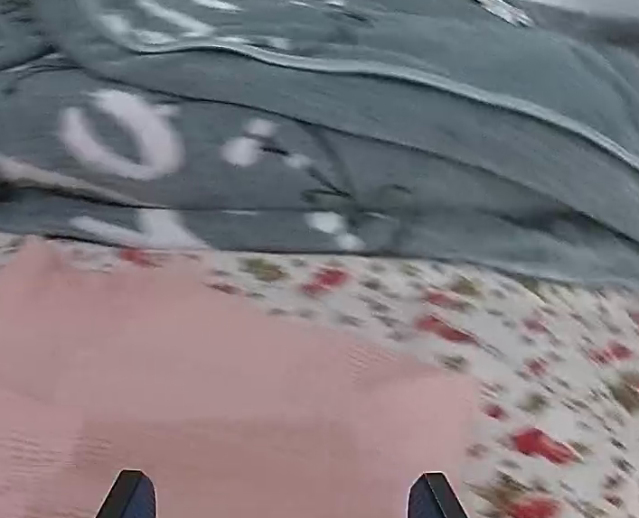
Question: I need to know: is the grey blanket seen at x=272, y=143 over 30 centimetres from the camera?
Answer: Yes

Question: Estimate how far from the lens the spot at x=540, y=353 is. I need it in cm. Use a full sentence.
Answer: The camera is separated from the spot at x=540, y=353 by 31.9 centimetres.

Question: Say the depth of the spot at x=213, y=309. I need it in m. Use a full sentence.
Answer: The estimated depth of the spot at x=213, y=309 from the camera is 0.335 metres.

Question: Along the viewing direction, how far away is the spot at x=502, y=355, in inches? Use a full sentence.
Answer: Along the camera's viewing axis, the spot at x=502, y=355 is 12.3 inches out.

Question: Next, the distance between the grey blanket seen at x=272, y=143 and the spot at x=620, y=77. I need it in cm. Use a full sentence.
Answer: The segment joining the grey blanket seen at x=272, y=143 and the spot at x=620, y=77 has a length of 28.9 centimetres.

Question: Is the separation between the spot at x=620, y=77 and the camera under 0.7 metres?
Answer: Yes

